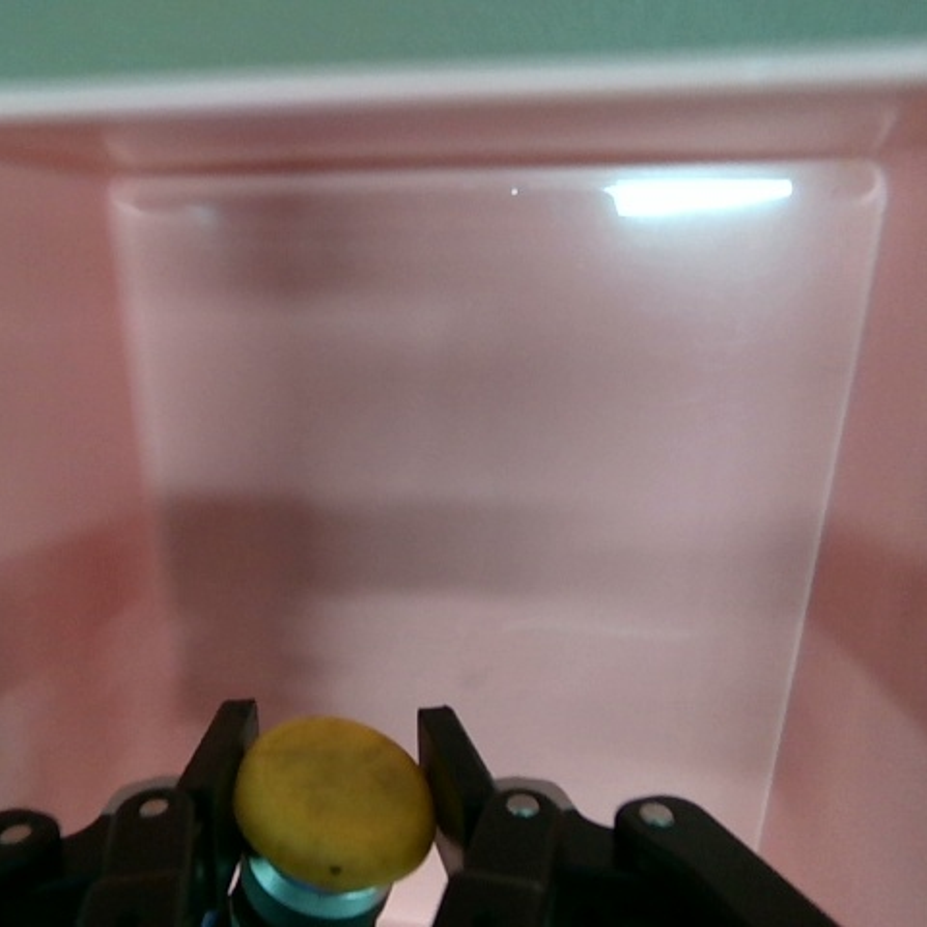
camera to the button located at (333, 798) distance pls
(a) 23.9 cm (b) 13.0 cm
(b)

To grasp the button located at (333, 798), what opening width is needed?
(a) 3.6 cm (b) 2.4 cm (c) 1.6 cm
(a)

